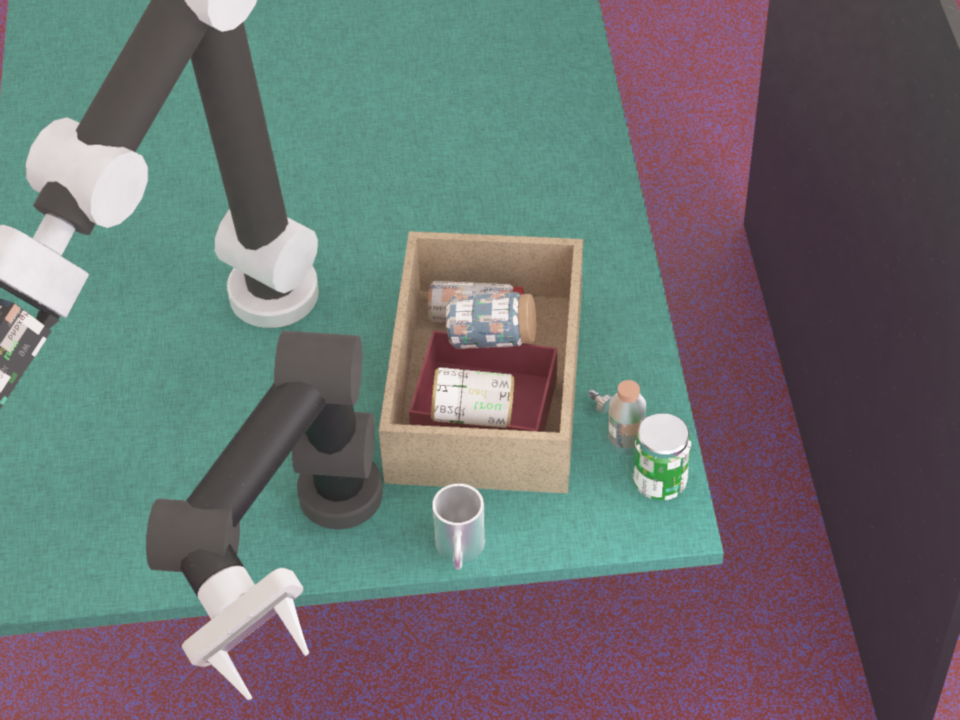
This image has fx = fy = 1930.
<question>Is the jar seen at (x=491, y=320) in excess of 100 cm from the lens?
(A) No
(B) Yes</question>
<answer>(B) Yes</answer>
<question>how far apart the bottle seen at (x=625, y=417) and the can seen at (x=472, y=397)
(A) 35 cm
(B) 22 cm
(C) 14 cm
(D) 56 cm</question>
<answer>(B) 22 cm</answer>
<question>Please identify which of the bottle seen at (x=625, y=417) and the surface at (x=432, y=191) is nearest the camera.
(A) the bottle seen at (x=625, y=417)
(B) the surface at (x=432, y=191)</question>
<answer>(A) the bottle seen at (x=625, y=417)</answer>
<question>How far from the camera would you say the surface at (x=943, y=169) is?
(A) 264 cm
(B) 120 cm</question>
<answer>(A) 264 cm</answer>
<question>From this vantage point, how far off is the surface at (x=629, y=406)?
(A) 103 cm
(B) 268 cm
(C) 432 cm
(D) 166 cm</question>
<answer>(B) 268 cm</answer>
